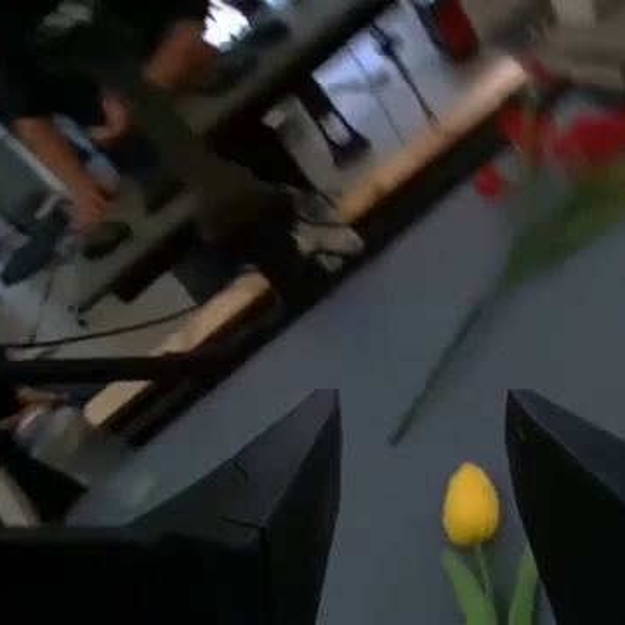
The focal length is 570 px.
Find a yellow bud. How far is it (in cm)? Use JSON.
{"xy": [471, 514], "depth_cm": 33.1}
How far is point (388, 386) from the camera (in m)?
0.481
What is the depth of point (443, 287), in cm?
52.7
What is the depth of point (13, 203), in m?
3.390
